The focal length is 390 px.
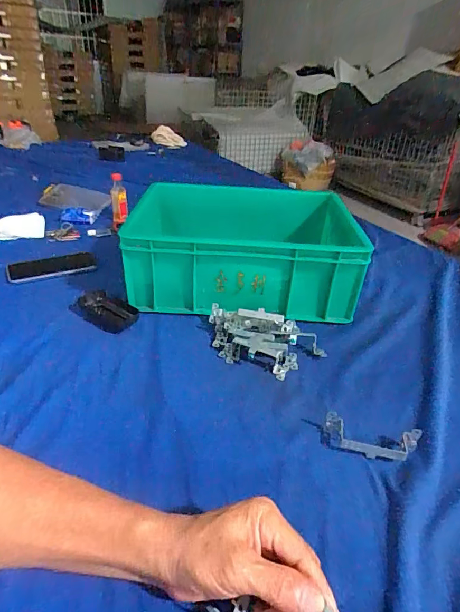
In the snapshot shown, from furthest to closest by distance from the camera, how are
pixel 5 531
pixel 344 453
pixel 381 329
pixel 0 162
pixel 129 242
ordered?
pixel 0 162, pixel 381 329, pixel 129 242, pixel 344 453, pixel 5 531

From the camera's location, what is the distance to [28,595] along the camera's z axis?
12.51 inches

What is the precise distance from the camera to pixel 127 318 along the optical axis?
0.635m

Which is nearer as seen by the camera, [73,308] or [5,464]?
[5,464]

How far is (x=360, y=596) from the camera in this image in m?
0.343

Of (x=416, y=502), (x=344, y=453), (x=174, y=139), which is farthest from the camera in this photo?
(x=174, y=139)

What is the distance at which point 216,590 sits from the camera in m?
0.275

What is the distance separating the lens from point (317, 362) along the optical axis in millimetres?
578

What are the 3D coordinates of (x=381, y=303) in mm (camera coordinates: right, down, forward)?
(290, -7, 738)

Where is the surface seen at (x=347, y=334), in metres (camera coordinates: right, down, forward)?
(0.195, 0.046, 0.639)

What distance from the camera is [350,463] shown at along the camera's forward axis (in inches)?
17.22

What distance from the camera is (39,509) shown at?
30.7cm

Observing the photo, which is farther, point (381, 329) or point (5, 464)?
point (381, 329)

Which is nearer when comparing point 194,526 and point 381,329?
point 194,526

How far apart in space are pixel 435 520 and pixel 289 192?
644 mm

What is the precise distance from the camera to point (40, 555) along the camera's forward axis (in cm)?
30.4

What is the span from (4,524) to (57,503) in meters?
0.038

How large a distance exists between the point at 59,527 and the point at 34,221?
75.5 centimetres

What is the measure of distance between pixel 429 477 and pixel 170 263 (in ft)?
1.453

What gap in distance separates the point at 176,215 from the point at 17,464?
624 millimetres

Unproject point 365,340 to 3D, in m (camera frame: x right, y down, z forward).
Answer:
(0.221, 0.055, 0.632)

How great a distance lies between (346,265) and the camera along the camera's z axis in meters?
0.612

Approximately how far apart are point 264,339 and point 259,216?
1.279ft
